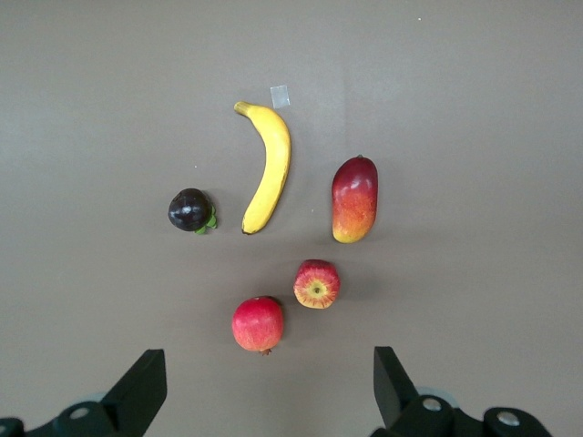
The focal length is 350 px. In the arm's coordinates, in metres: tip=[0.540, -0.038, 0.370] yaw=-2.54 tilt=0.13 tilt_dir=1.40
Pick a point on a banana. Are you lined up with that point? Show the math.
Banana: at (271, 127)
Where the gripper would land: (309, 218)
Gap right in the image ≈ -0.049 m
Gap up in the image ≈ 0.132 m
Image right, in the arm's axes = (cos(yaw), sin(yaw)) = (cos(-2.54), sin(-2.54)) = (-0.824, -0.566)
Image up, in the arm's axes = (-sin(yaw), cos(yaw)) = (0.566, -0.824)
Move = gap right × image right + gap up × image up = -0.049 × (-0.824, -0.566) + 0.132 × (0.566, -0.824) = (0.115, -0.081) m
New position = tip + move = (0.540, -0.038) + (0.115, -0.081) = (0.655, -0.119) m
Distance to move = √(0.115² + (-0.081)²) = 0.141 m
Lined up (within 0.02 m)? 0.141 ≥ 0.02, so no
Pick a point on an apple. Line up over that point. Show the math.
Apple: at (316, 286)
Where the gripper would land: (309, 218)
Gap right in the image ≈ 0.011 m
Gap up in the image ≈ -0.084 m
Image right, in the arm's axes = (cos(yaw), sin(yaw)) = (cos(-2.54), sin(-2.54)) = (-0.824, -0.566)
Image up, in the arm's axes = (-sin(yaw), cos(yaw)) = (0.566, -0.824)
Move = gap right × image right + gap up × image up = 0.011 × (-0.824, -0.566) + (-0.084) × (0.566, -0.824) = (-0.057, 0.063) m
New position = tip + move = (0.540, -0.038) + (-0.057, 0.063) = (0.483, 0.025) m
Distance to move = √((-0.057)² + 0.063²) = 0.085 m
Lined up already (within 0.02 m)? 0.085 ≥ 0.02, so no
